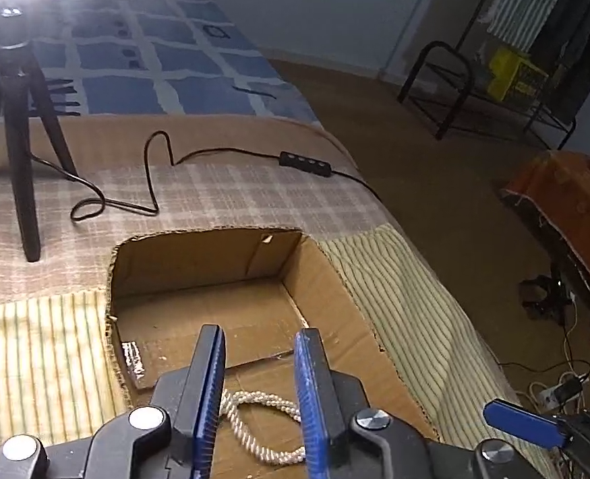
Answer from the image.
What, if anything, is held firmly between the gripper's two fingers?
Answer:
Nothing; the fingers are open.
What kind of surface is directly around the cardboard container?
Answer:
It is covered with patterned cloths, including striped and checked ones.
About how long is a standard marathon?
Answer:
A standard marathon is about 42.2 kilometres, or 26.2 miles, long.
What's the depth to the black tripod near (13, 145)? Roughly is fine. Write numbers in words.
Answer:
Twenty-six centimetres
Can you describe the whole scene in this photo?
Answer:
A gripper with open dark fingers reaches over an open cardboard box that has a twisted string of white beads inside. The box sits on patterned cloths, with a black cable and dark stand legs behind it. To the right, a brown floor leads to a black metal rack with a yellow basket-like item.
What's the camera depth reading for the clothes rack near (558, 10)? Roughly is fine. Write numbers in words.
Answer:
One hundred sixty-one centimetres
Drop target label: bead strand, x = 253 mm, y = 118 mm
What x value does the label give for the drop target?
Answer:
253 mm
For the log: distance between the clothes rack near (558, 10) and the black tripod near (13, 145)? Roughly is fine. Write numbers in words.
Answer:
Two hundred thirty-eight centimetres
